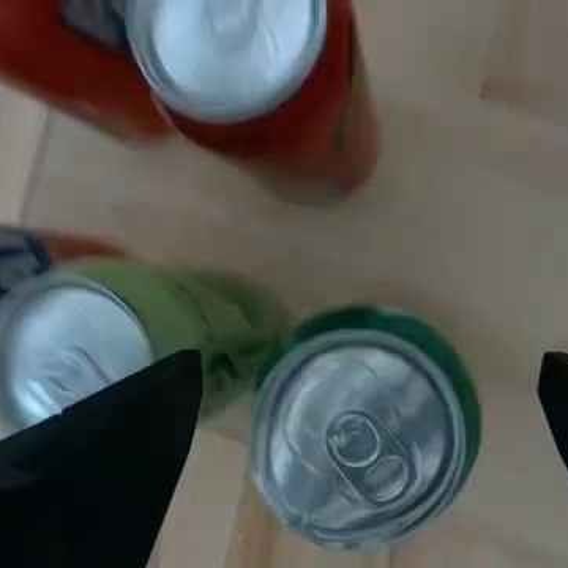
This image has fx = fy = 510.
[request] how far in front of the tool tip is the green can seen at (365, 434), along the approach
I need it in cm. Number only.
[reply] 0.6
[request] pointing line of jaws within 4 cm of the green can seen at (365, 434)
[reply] yes
